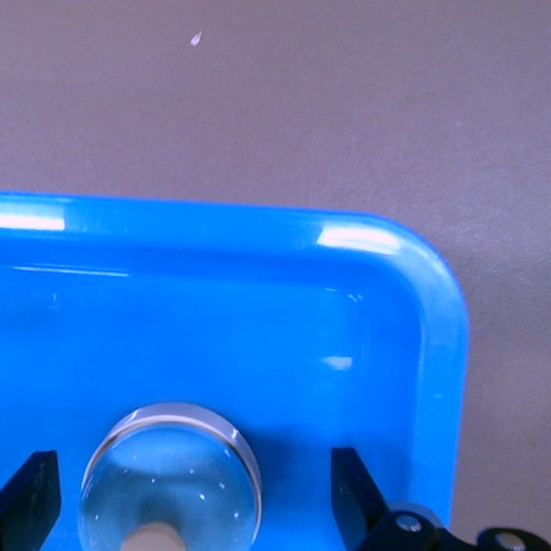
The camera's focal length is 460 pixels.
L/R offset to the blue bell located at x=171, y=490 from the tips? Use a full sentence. I need to move sideways to line up with the blue bell located at x=171, y=490, and the move is 6 mm to the left.
